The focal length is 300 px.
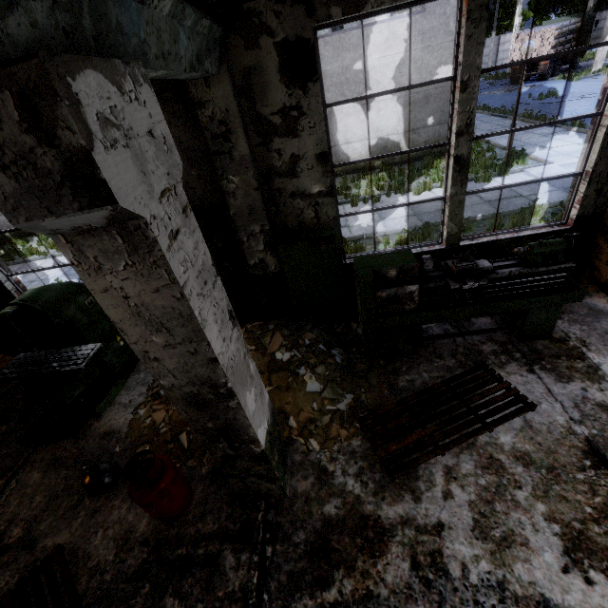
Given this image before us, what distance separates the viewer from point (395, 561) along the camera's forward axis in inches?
111

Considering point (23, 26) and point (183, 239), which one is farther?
point (183, 239)

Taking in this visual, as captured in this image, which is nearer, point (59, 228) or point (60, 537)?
point (59, 228)

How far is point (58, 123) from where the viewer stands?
1.16 metres

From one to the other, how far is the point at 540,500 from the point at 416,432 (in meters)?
1.23

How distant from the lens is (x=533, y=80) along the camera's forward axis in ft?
89.5

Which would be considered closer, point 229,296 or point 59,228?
point 59,228

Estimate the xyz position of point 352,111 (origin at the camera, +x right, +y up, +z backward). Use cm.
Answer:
(201, 789, -1247)

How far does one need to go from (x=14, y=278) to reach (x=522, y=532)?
8.65 meters

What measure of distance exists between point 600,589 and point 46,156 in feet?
15.3

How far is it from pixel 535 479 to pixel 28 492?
20.3 feet

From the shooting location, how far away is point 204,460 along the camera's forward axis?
397 centimetres

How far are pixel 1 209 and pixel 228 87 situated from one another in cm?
323

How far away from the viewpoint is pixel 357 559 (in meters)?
2.88

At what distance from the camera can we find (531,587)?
8.29ft

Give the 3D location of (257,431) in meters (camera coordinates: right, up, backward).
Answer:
(-0.41, -1.14, -2.72)

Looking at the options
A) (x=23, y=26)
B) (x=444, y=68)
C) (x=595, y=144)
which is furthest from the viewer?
(x=444, y=68)

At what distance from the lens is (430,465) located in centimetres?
342

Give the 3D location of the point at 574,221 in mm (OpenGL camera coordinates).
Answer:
(4313, 1311, -4852)

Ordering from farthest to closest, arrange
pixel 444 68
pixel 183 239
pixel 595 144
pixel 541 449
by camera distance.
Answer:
pixel 444 68 > pixel 595 144 > pixel 541 449 > pixel 183 239

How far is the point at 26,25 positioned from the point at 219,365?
1.84 meters

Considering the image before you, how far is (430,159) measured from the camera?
12.7 meters

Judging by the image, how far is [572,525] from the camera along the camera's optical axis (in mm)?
2785
